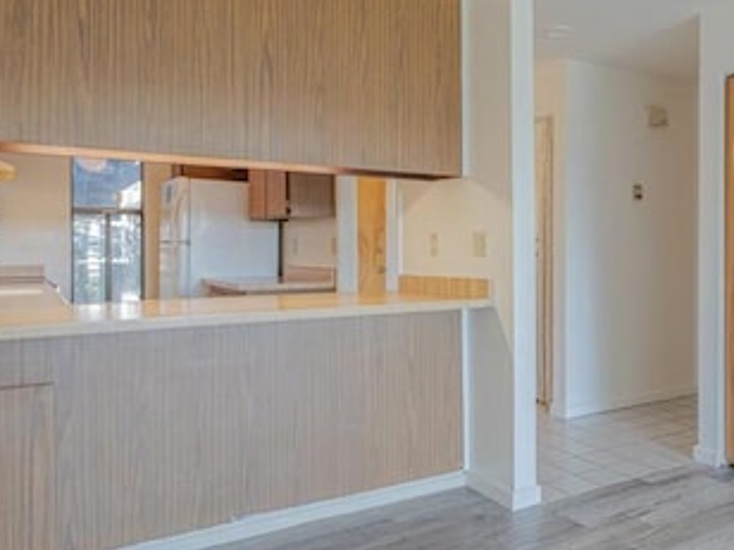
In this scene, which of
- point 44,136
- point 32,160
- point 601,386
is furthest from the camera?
point 32,160

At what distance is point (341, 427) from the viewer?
3123 millimetres

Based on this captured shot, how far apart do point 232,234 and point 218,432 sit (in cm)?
359

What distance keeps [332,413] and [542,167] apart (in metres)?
2.59

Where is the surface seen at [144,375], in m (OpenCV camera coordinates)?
(-0.80, 0.36, 2.77)

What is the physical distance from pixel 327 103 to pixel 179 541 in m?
1.84

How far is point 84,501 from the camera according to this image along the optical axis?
2.69 metres

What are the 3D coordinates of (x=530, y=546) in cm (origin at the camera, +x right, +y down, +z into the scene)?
(66, 106, 272)

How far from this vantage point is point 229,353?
2.91 meters

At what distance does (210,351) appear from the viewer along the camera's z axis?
2877mm

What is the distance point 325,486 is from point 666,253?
3.28m

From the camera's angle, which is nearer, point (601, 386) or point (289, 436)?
point (289, 436)

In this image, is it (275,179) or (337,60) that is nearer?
(337,60)

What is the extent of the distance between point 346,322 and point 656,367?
3.00 metres

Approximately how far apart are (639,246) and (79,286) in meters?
5.39

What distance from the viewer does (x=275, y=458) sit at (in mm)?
2998

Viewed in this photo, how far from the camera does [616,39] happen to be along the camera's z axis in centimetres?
402

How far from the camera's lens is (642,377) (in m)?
4.93

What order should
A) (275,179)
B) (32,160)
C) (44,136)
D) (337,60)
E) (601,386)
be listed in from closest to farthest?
(44,136) → (337,60) → (601,386) → (275,179) → (32,160)

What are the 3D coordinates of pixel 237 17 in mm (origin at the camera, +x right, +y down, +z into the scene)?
(-501, -1036, 2807)

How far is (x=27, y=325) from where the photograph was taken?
248 cm

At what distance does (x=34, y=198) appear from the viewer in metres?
6.79

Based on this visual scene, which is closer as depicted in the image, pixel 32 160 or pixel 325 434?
pixel 325 434
